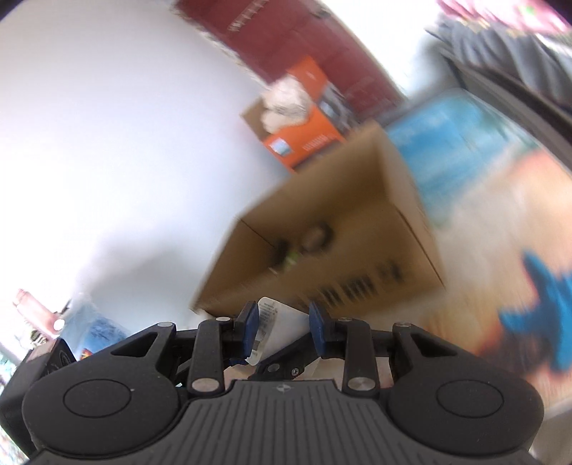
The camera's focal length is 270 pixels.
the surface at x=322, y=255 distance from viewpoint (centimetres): 21.9
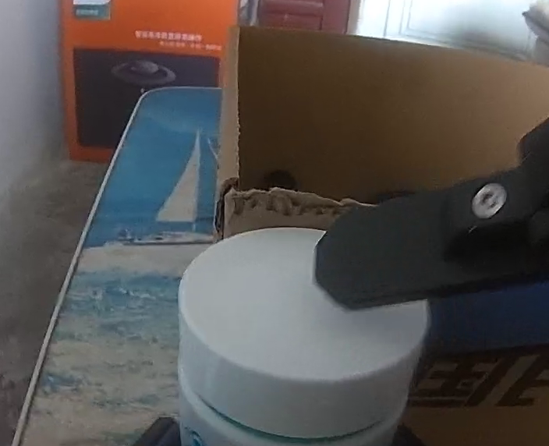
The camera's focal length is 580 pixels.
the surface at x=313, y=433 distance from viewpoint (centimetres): 9.7
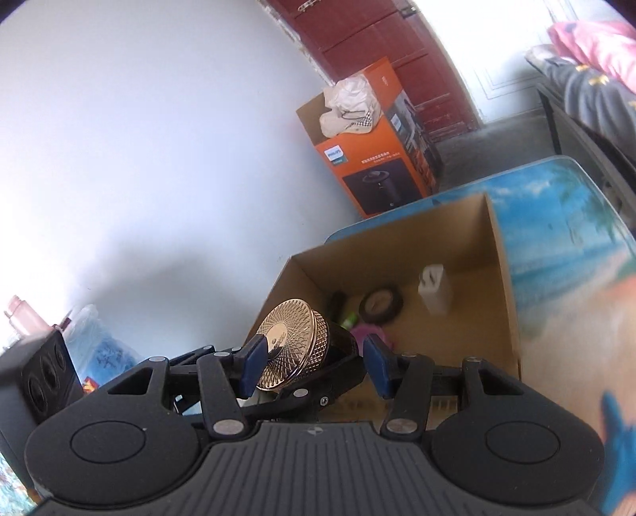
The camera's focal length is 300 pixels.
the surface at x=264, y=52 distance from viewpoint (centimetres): 133.0
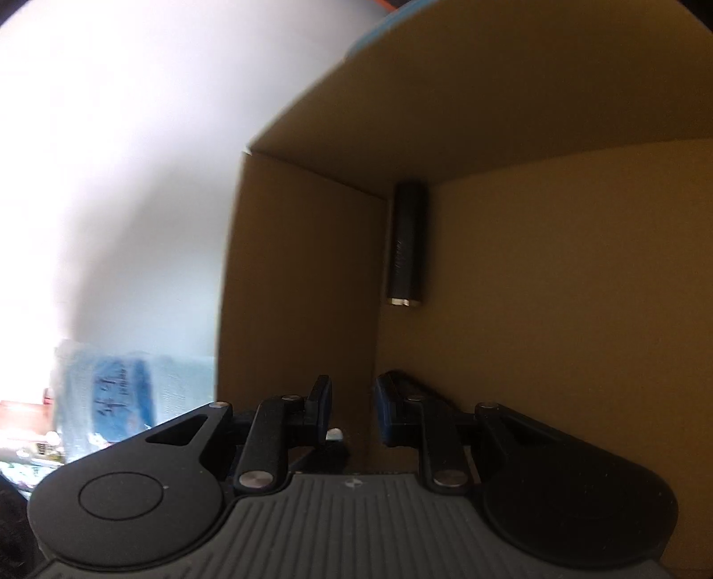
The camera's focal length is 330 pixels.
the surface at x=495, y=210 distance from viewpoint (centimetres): 16.4
